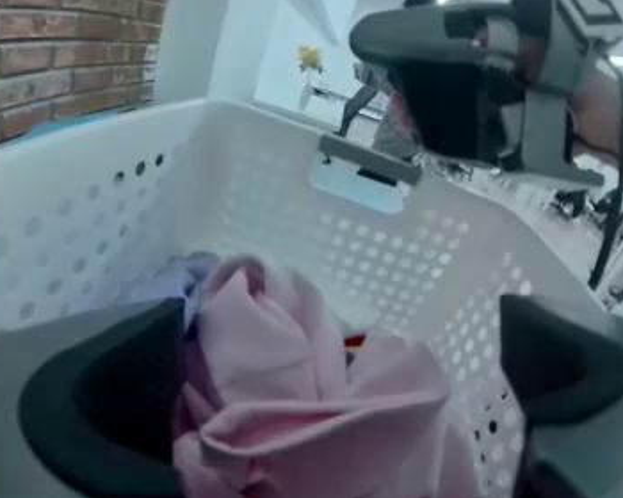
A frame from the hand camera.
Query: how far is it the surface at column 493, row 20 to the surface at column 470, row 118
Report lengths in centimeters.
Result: Looks like 6.4 centimeters.
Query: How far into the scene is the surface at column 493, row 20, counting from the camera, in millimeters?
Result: The surface at column 493, row 20 sits about 94 millimeters away.
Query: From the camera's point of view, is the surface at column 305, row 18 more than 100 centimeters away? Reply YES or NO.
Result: YES.
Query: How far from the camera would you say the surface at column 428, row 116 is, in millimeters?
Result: Close to 151 millimeters.
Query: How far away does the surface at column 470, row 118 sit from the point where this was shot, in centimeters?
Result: Around 14.0 centimeters.
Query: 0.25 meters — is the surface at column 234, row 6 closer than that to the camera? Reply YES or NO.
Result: NO.
